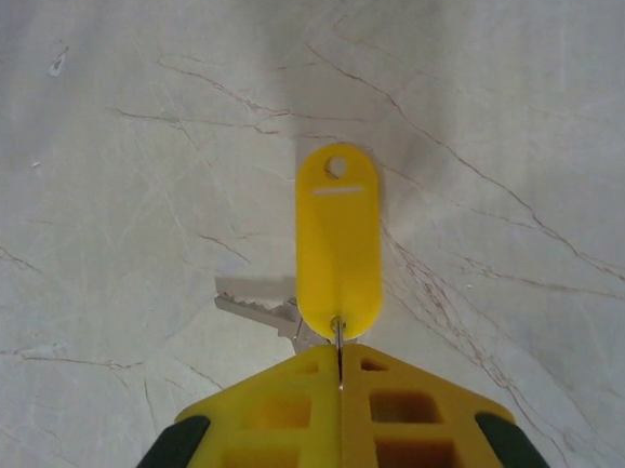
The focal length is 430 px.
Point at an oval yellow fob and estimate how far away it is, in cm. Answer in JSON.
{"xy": [336, 186], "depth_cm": 10.5}
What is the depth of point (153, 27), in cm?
13.2
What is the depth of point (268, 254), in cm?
11.7
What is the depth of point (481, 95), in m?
0.099
